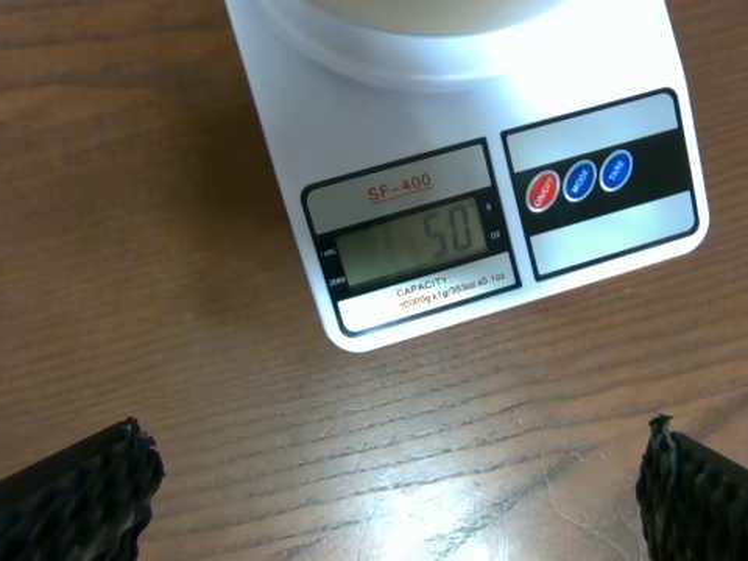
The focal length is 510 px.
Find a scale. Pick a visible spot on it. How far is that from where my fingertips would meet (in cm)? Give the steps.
Where the fingertips would meet: at (397, 461), depth ~ 9.5 cm
Scale: at (486, 156), depth ~ 17.7 cm
Ahead = object depth - fingertip depth = 17.7 - 9.5 = 8.2 cm
Right of the fingertips ~ 3.0 cm
Down from the fingertips ~ -7.7 cm
Distance = sqrt(ahead**2 + right**2 + down**2) = sqrt(8.2**2 + 3.0**2 + (-7.7)**2) = 11.6 cm
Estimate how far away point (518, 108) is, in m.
0.18
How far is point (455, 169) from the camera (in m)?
0.18
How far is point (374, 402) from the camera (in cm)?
19.4
